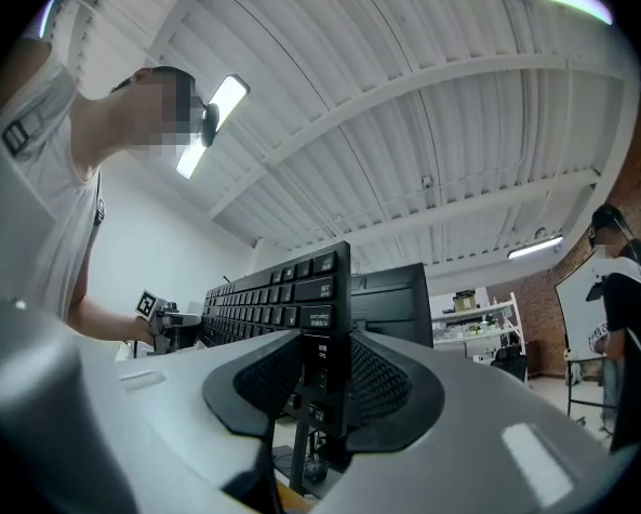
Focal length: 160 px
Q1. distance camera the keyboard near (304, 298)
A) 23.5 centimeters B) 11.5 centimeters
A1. B

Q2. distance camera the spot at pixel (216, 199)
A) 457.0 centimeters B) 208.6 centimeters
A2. B

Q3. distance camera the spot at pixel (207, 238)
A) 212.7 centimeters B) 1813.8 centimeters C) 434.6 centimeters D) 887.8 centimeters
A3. A

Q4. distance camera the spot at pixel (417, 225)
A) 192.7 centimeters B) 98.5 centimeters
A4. A

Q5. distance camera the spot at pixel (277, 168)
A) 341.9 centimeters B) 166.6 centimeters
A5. B

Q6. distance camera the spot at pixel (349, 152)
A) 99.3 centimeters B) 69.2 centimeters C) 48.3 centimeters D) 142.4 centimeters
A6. D

